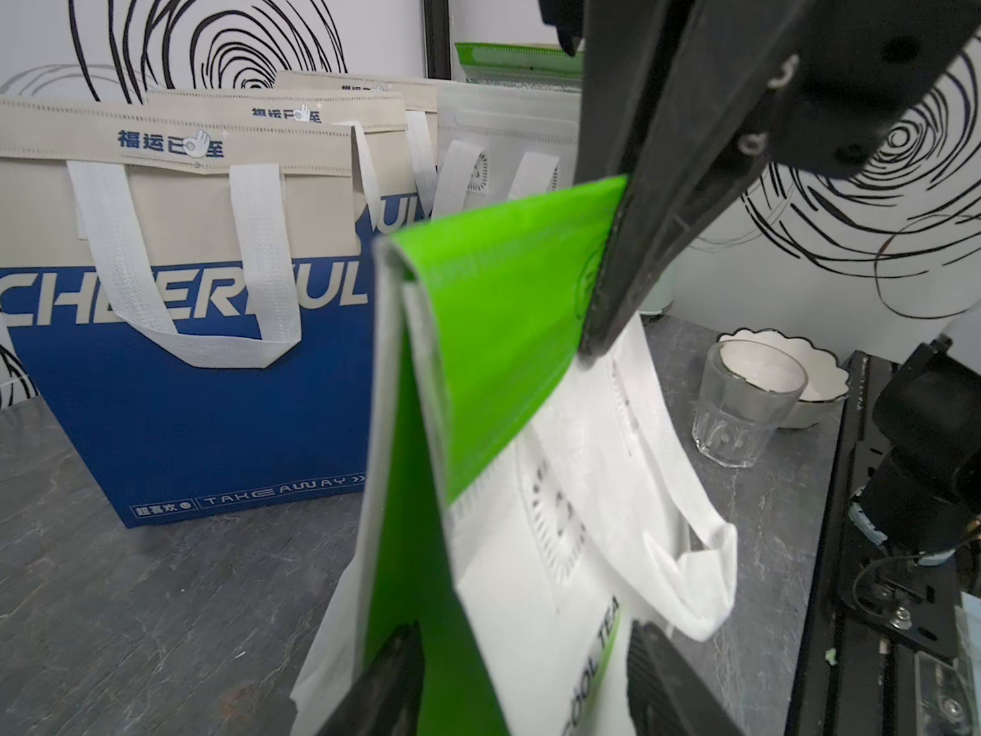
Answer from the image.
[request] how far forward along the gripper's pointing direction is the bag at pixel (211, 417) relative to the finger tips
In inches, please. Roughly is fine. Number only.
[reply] 8
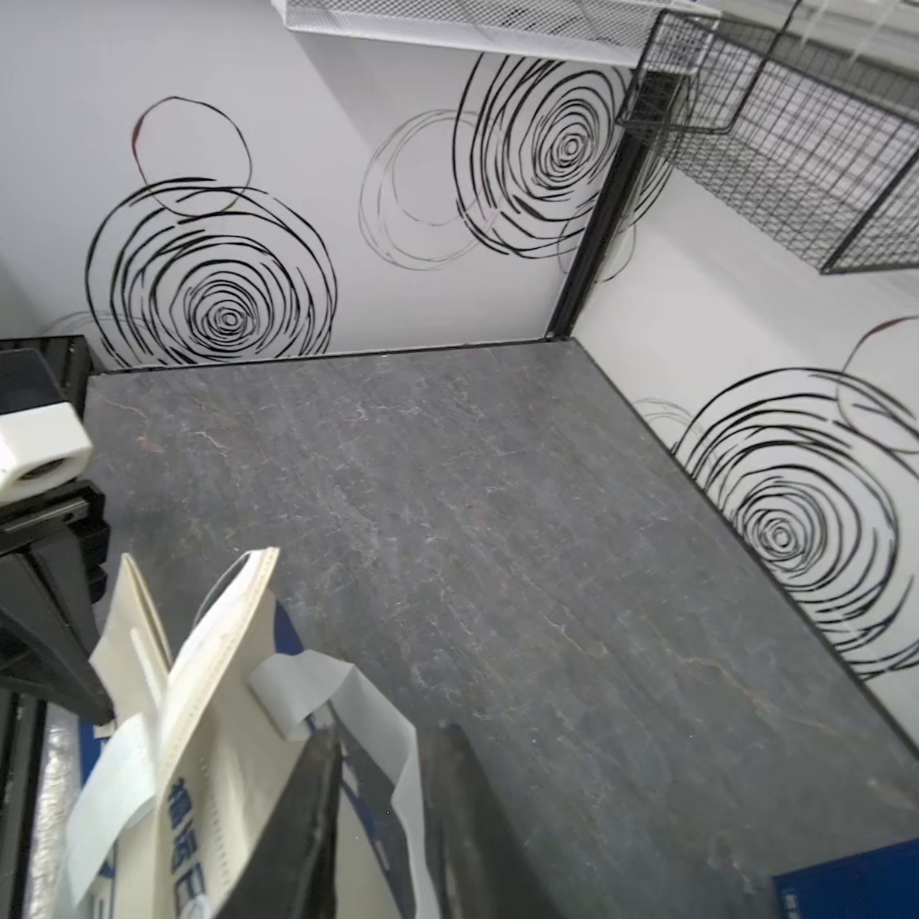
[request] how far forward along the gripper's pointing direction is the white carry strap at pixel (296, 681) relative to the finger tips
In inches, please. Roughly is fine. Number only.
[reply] 3
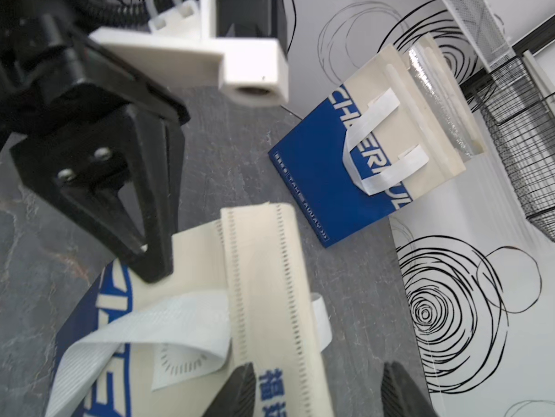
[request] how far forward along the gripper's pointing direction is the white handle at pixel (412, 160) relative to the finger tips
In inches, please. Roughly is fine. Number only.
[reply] 14
